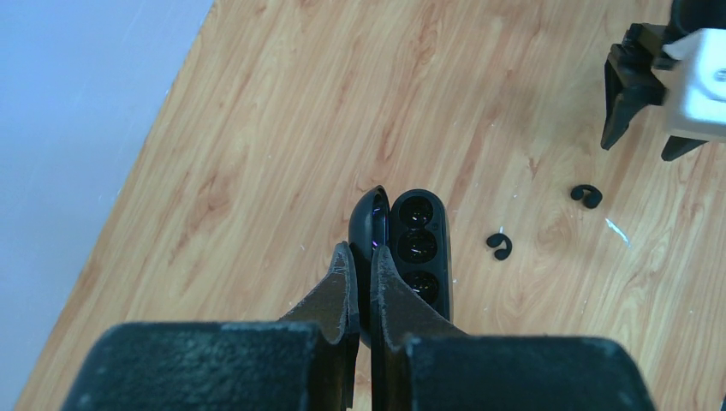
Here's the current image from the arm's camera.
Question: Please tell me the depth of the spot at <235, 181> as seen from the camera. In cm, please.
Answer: 47.3 cm

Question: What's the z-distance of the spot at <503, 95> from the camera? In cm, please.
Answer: 40.8 cm

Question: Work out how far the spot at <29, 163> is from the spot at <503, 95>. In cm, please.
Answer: 53.9 cm

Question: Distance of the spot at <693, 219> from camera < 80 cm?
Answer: Yes

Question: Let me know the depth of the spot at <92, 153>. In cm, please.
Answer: 47.1 cm

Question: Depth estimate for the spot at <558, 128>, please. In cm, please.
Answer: 38.5 cm

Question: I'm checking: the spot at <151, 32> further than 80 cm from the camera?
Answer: No

